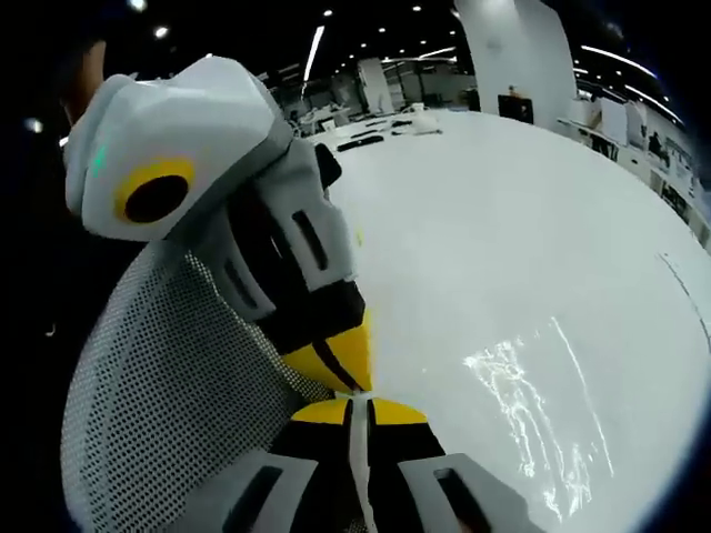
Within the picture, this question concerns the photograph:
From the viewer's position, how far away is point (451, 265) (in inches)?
9.32

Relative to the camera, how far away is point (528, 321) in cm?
16.9

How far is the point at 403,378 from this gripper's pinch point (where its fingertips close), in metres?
0.05

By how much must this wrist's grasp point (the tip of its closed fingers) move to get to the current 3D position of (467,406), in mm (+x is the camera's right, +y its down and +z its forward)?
(69, 34, 12)

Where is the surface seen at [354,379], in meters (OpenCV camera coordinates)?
(-0.001, 0.052, 0.120)

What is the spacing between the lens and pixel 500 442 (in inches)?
4.41

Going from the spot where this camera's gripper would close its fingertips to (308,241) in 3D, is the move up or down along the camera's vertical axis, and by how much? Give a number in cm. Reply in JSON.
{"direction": "up", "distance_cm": 7.3}

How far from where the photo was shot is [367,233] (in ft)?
1.02

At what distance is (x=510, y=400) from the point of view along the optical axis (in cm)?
13.1

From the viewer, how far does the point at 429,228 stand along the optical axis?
0.29m

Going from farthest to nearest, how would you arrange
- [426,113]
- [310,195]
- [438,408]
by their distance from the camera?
[426,113]
[438,408]
[310,195]

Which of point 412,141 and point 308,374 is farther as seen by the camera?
point 412,141

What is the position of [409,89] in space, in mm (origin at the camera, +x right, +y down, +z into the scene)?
(1237, -4570, 3992)

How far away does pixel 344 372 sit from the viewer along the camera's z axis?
0.401 feet

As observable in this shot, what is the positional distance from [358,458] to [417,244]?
232mm

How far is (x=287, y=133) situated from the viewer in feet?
0.25

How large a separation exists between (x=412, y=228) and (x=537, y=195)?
25.1 cm

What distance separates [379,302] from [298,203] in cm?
15.2

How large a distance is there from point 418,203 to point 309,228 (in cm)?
28.9

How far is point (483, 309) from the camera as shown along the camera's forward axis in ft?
0.63

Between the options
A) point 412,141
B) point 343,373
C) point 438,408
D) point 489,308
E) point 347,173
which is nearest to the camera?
point 343,373

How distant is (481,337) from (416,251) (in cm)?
12.8

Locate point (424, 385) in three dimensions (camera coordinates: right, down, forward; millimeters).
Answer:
(52, 77, 160)

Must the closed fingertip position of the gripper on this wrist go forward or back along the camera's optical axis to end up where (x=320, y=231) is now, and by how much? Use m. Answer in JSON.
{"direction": "back", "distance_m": 0.033}

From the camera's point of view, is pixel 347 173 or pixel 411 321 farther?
pixel 347 173

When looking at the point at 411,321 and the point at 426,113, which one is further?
the point at 426,113
